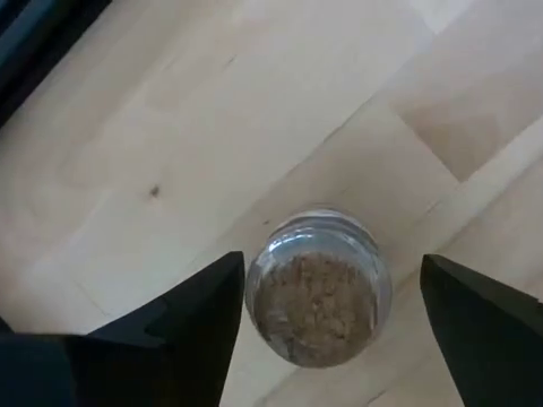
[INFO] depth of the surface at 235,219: 14.8 centimeters
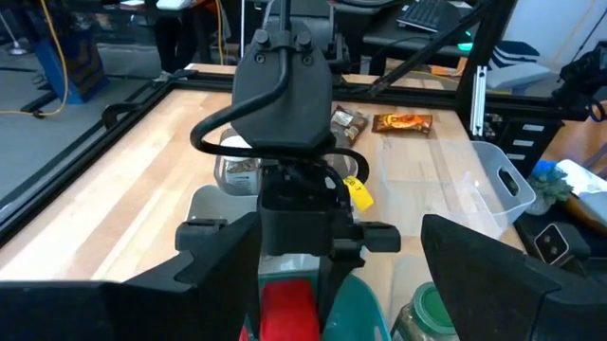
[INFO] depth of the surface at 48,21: 210.7 centimeters
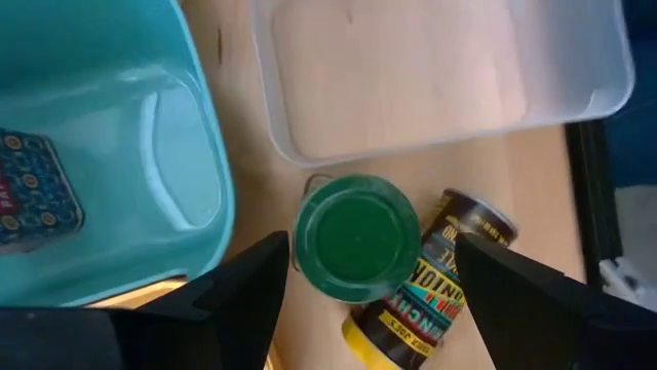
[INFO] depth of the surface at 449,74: 22.3 centimeters
